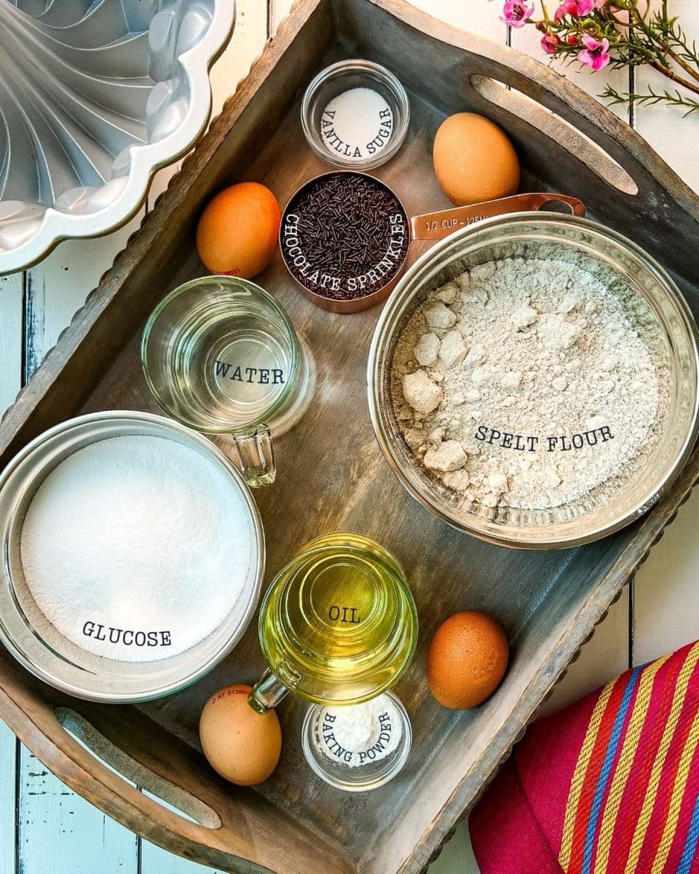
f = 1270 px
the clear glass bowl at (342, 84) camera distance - 69.8 cm.
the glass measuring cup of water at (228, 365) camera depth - 68.7 cm.
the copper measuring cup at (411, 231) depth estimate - 67.2 cm.
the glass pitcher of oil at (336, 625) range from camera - 68.2 cm.
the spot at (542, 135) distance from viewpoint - 64.7 cm.
